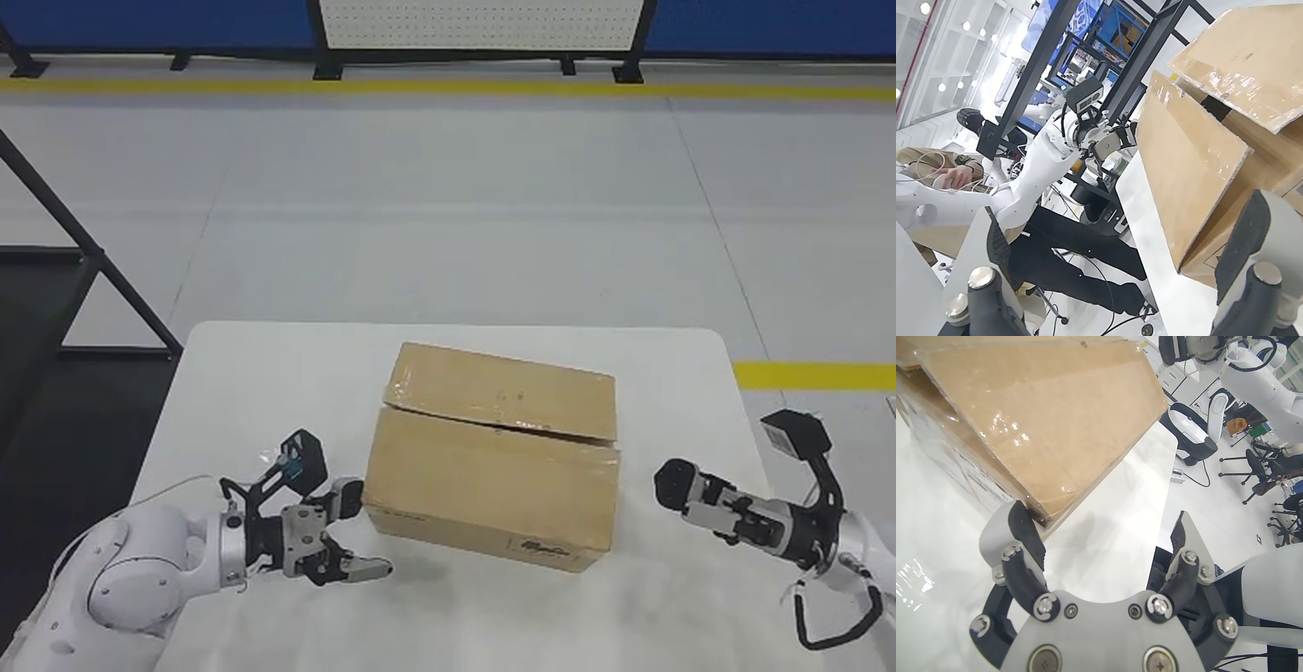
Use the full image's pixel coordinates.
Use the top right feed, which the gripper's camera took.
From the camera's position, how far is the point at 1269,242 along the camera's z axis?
7.2 cm

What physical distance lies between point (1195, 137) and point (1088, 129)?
12.61 inches

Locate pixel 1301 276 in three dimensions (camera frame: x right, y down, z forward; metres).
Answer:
(0.063, 0.035, 0.069)

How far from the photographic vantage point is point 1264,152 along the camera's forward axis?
0.551 ft

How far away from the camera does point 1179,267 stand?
0.20 metres

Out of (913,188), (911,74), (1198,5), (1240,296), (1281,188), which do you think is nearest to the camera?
(1240,296)

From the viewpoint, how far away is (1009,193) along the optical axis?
2.127ft

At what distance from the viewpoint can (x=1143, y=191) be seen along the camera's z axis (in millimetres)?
666

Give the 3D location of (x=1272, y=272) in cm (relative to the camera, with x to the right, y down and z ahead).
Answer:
(5.1, 3.2, 6.7)

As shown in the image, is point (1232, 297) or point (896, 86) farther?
point (896, 86)

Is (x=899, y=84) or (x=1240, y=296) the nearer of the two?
(x=1240, y=296)

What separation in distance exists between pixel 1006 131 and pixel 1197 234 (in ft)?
3.21

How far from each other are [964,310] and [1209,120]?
7.58 inches

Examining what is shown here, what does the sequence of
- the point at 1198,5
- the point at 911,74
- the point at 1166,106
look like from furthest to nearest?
the point at 911,74 > the point at 1198,5 > the point at 1166,106

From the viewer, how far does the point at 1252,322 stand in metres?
0.06

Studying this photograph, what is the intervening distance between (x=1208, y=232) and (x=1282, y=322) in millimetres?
120

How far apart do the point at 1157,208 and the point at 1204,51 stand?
22.1 centimetres

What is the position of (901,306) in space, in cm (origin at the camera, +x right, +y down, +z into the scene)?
(-27.8, 19.6, 36.0)

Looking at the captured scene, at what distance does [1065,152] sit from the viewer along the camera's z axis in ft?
1.92

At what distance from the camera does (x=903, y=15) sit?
13.846ft

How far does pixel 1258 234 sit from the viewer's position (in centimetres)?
7.7

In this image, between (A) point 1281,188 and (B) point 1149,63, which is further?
(B) point 1149,63

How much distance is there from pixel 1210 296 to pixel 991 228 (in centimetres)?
35.5
